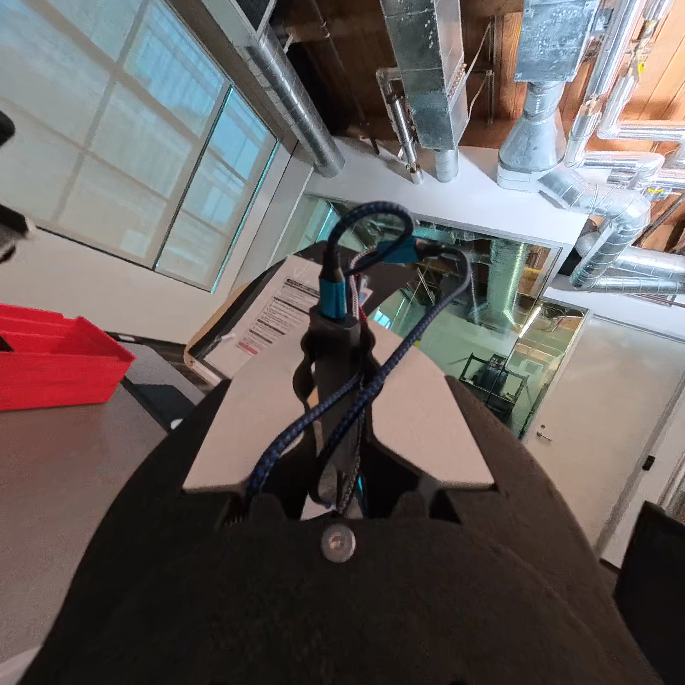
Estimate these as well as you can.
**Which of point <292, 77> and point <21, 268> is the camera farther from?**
Point <292, 77> is farther.

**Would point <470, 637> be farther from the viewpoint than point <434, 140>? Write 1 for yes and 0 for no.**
0

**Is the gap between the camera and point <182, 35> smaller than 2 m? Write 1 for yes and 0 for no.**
0

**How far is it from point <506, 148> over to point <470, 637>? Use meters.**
It's about 3.02 m.

